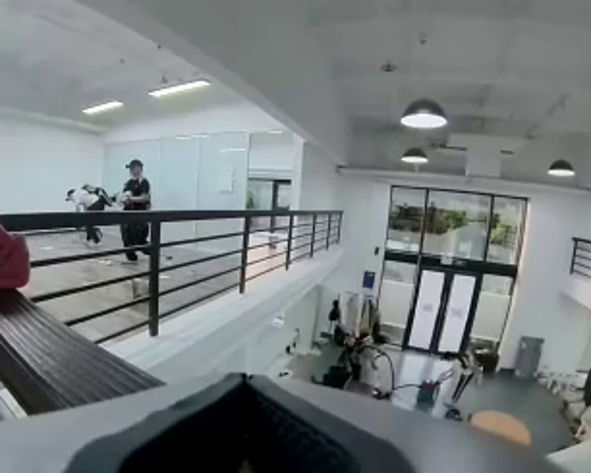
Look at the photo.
Q1. Of point column 393, row 182 and point column 317, row 197, which sits deeper in the scene?
A1. point column 393, row 182

Q2. Is point column 12, row 222 less than 1.3 ft out from the lens? True or false?
A2. False.

Q3. In the actual world, point column 393, row 182 is how far from point column 317, row 292, in feet?
A3. 11.2

Q4. Point column 327, row 253 nearer to the lens than point column 317, row 292? True or false?
A4. True.

Q5. Point column 518, row 182 is how far from the camera, in feet?
A5. 20.1

Q6. Taking 2 ft as the threshold, is point column 165, row 8 beyond it from the camera? True or false?
A6. True.

